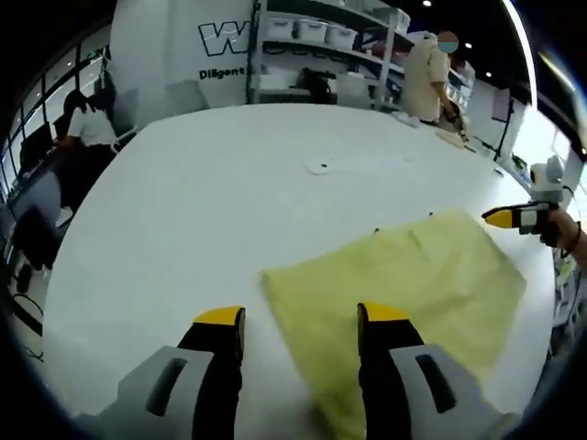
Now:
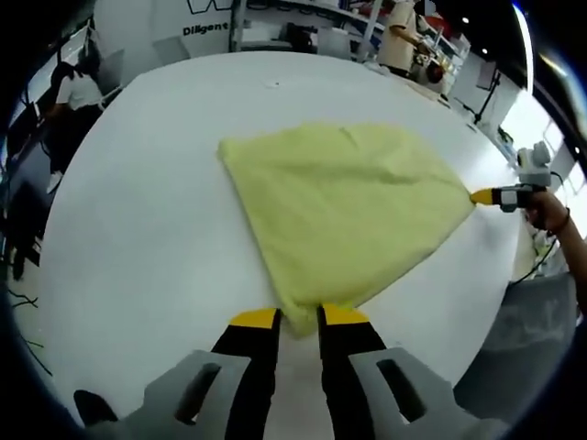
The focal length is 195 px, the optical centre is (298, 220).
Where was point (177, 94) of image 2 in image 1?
[191, 176]
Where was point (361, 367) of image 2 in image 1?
on the gripper
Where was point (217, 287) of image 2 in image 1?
out of view
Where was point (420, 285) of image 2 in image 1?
out of view
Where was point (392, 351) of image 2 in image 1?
on the gripper
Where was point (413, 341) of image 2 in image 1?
out of view
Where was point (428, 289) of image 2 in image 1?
out of view
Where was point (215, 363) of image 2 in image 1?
on the gripper
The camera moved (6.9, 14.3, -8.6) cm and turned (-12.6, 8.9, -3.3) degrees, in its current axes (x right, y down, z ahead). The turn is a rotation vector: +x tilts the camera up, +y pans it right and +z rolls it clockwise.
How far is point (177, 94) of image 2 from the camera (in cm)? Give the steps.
In image 1: (191, 176)
Lens distortion: too large to triangulate
Estimated depth ≈ 29.6 cm
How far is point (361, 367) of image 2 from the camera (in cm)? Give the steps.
In image 1: it moves with the camera, so can't triangulate
Estimated depth ≈ 5.3 cm
